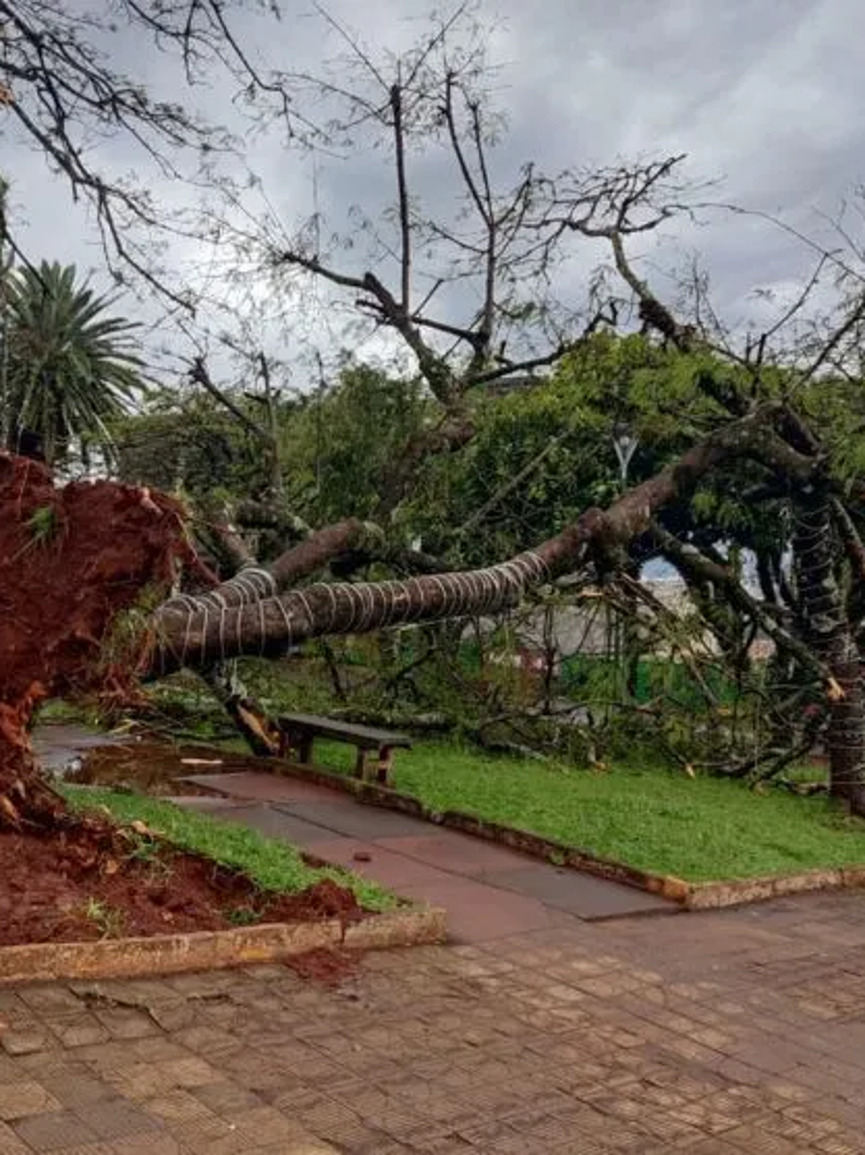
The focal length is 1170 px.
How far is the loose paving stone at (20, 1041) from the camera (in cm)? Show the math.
Edge pixels: (0, 1044), (47, 1043)
True size ≈ 16.0 cm
Apparent size = √((47 - 0)² + (1044 - 1043)²) = 47 px
Depth = focal length · true size / apparent size = 1170 · 16.0 / 47 = 398.3 cm
